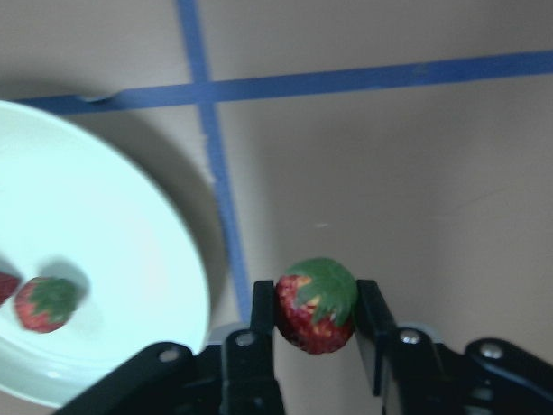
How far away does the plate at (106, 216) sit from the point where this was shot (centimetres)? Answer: 22.7
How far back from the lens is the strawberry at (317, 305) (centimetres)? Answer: 13.3
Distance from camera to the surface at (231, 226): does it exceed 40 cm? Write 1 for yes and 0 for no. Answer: 0
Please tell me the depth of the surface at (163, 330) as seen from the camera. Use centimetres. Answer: 25.2
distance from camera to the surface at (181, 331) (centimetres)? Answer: 24.5
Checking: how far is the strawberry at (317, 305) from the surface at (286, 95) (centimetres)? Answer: 10.4
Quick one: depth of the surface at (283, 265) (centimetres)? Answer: 23.5
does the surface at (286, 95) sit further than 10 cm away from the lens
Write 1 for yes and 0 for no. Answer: 1
